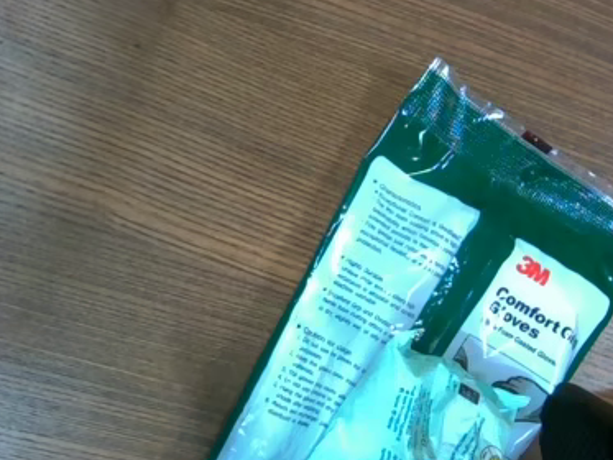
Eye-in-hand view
Does the packet at (480, 250) lie on the left-hand or right-hand side of the gripper? right
What's the z-distance of the packet at (480, 250) from the camera, in centimeters? 22.9
